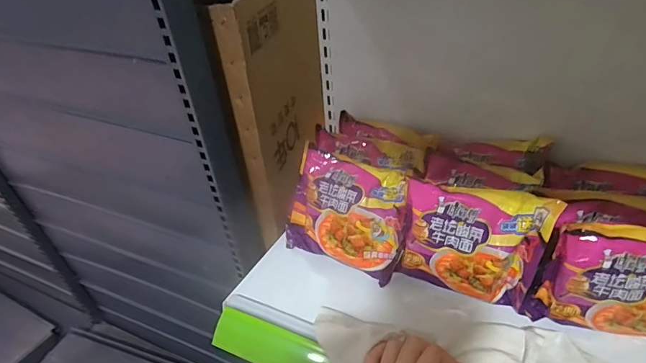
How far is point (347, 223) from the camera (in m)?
0.522
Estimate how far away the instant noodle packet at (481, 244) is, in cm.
47.9
